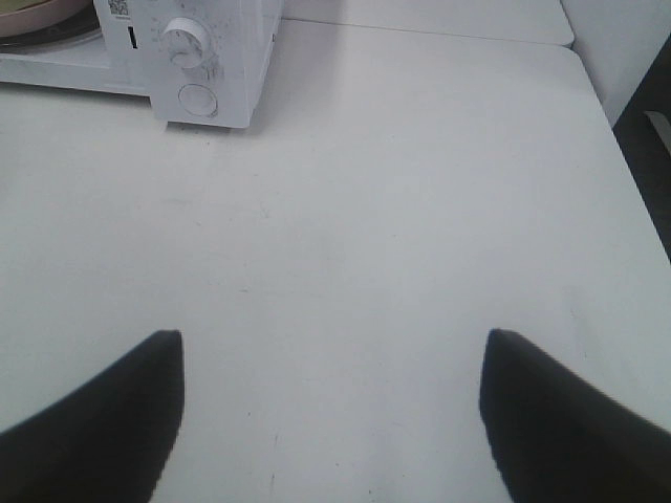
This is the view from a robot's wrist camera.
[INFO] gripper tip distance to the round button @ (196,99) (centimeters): 42.4
